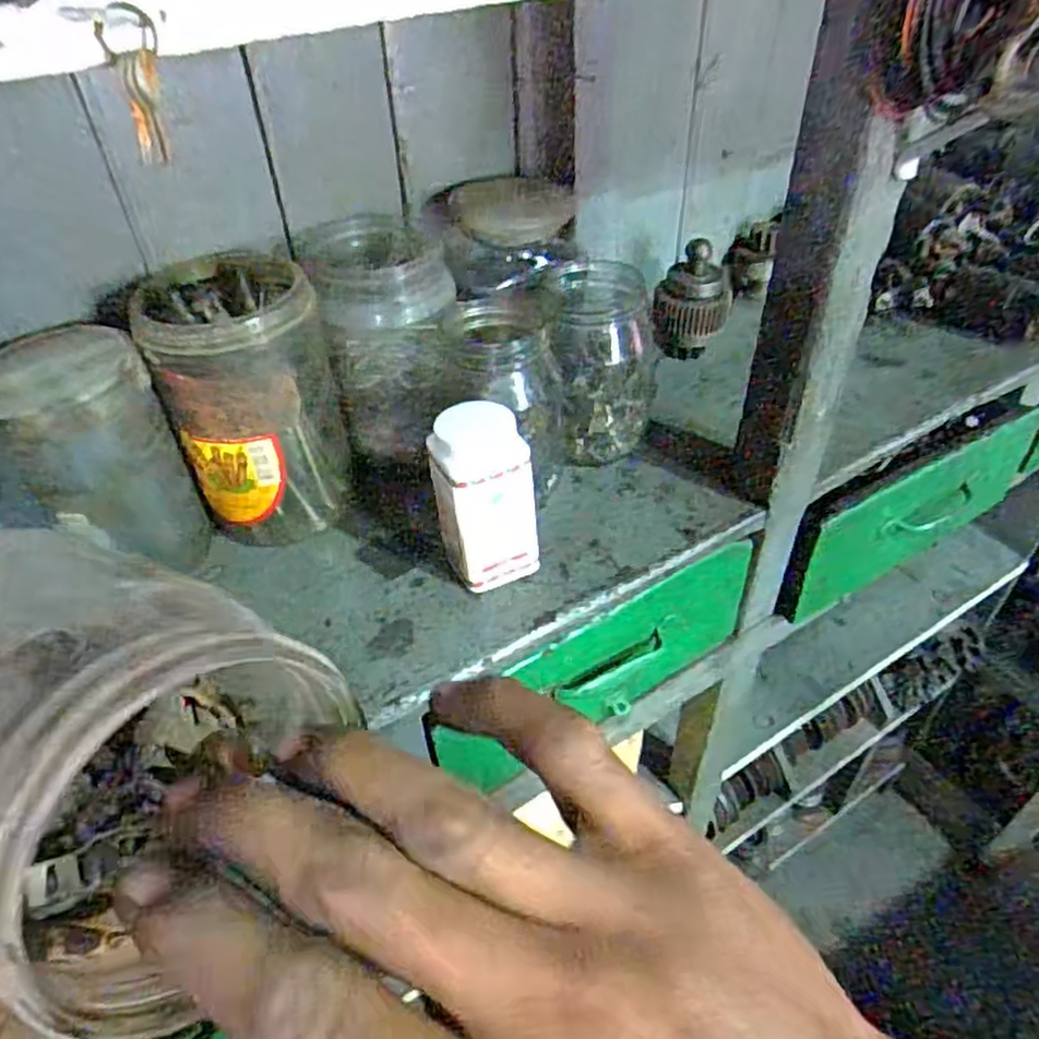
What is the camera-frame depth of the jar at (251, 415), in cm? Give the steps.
Opposite edges: (198, 257), (319, 531)
True span parallel to the image plane ≈ 19.1 cm
Span in pixels = sqrt((319 - 198)^2 + (531 - 257)^2) = 300 px
Focal length ≈ 760 px
Distance from the camera = focal length * true span / span in pixels = 760 * 19.1 / 300 = 48.4 cm
